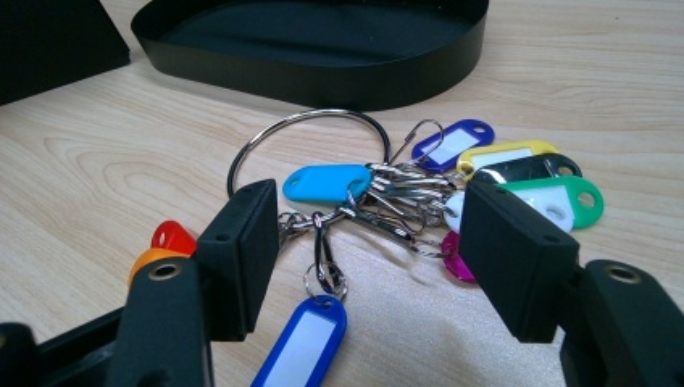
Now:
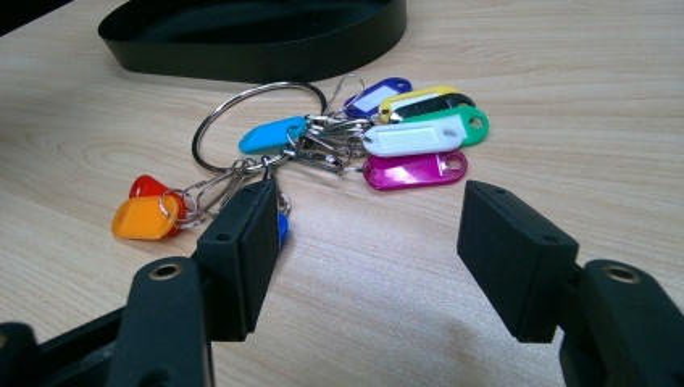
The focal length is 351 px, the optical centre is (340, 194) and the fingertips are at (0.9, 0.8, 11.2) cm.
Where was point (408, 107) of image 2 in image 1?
[497, 166]
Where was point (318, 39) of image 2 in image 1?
[384, 66]
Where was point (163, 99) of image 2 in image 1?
[197, 112]
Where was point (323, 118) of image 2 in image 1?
[389, 169]
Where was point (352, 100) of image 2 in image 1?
[422, 146]
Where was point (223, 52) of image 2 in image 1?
[269, 67]
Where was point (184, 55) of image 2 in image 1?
[224, 65]
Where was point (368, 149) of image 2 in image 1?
[450, 224]
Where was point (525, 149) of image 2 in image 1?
[654, 244]
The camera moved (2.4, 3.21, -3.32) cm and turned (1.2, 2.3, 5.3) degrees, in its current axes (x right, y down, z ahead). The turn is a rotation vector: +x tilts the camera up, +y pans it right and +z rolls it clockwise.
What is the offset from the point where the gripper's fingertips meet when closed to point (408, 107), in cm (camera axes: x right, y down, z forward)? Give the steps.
Match in image 1: (497, 166)
Lens distortion: small
With the camera's turn undone = (497, 166) rotated by (-1.2, -2.3, -5.3) degrees = (477, 160)
Shift in x = 477 − 408 = 69 px
Pixels from centre = 477 − 340 = 137 px
Depth = (focal length × move right − pixels from centre × move ahead) ÷ shift = (351 × 2.4 − 137 × (-3.32)) ÷ 69 = (842.4 − (-454.84)) ÷ 69 = 1297.24 ÷ 69 = 18.8 cm
Right of the camera = (x − centre x) × depth ÷ focal length = (408 − 340) × 18.8 ÷ 351 = 3.6 cm
Down from the camera = (y − centre y) × depth ÷ focal length = (107 − 194) × 18.8 ÷ 351 = -4.7 cm
From the fingertips = (right, down, depth) − fingertips = (3.6, -4.7, 18.8) − (0.9, 0.8, 11.2) = (2.7, -5.5, 7.6) cm
Between the fingers? no
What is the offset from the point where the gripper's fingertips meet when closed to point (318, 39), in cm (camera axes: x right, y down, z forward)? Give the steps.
Match in image 1: (384, 66)
Lens distortion: small
With the camera's turn undone = (384, 66) rotated by (-1.2, -2.3, -5.3) degrees = (358, 72)
Shift in x = 358 − 318 = 40 px
Pixels from centre = 358 − 340 = 18 px
Depth = (focal length × move right − pixels from centre × move ahead) ÷ shift = (351 × 2.4 − 18 × (-3.32)) ÷ 40 = (842.4 − (-59.76)) ÷ 40 = 902.16 ÷ 40 = 22.6 cm
Right of the camera = (x − centre x) × depth ÷ focal length = (318 − 340) × 22.6 ÷ 351 = -1.4 cm
Down from the camera = (y − centre y) × depth ÷ focal length = (39 − 194) × 22.6 ÷ 351 = -10.0 cm
From the fingertips = (right, down, depth) − fingertips = (-1.4, -10.0, 22.6) − (0.9, 0.8, 11.2) = (-2.3, -10.8, 11.4) cm
Between the fingers? no
